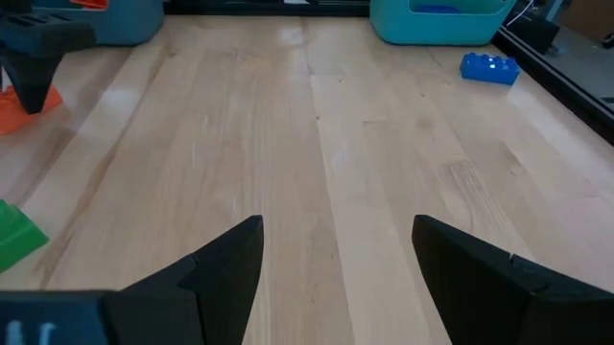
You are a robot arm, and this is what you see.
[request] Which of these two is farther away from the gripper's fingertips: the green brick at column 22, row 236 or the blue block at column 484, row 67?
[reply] The blue block.
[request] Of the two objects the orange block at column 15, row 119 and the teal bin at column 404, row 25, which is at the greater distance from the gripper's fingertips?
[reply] The teal bin.
